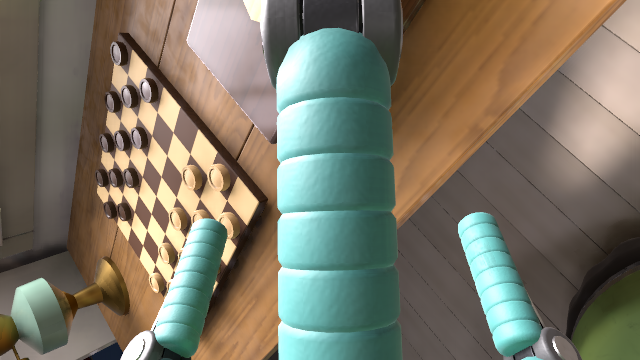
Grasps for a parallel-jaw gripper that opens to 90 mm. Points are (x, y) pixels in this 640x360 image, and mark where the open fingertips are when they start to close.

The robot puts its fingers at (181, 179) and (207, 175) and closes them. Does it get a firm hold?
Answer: Yes

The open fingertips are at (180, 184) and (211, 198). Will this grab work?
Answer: No

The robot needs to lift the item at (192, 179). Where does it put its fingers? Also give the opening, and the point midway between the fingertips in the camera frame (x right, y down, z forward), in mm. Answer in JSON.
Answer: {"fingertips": [[188, 156], [200, 198]], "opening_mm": 50, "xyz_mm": [-144, -3, 456]}

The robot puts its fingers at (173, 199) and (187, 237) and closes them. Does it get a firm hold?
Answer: Yes

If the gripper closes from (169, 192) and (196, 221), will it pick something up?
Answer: No

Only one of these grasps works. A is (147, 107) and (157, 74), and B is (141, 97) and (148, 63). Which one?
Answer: A

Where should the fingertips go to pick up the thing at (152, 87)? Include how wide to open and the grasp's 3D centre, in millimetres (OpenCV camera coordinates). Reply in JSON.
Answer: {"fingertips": [[147, 68], [155, 111]], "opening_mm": 50, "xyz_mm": [-200, -106, 473]}

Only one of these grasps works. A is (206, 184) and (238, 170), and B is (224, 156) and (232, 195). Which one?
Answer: A

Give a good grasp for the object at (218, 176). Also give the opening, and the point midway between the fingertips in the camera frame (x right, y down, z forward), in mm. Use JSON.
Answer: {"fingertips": [[214, 153], [228, 199]], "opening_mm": 50, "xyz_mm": [-104, -3, 421]}

